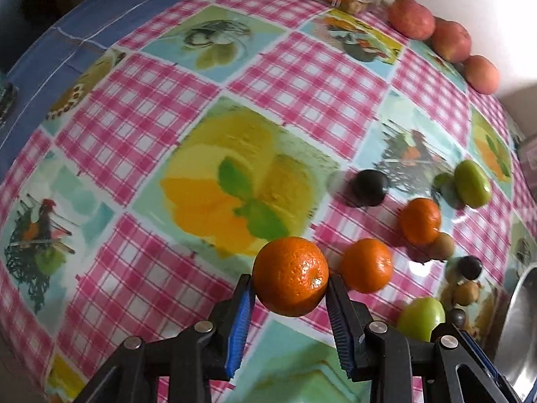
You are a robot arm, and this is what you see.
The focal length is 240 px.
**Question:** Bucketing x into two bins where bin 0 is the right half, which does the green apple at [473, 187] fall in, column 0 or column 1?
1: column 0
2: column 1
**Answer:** 1

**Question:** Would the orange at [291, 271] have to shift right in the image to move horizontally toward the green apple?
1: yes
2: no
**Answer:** 1

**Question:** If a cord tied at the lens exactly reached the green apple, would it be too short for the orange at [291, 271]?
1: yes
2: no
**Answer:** 2

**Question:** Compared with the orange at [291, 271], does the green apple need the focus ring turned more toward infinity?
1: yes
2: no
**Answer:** 1

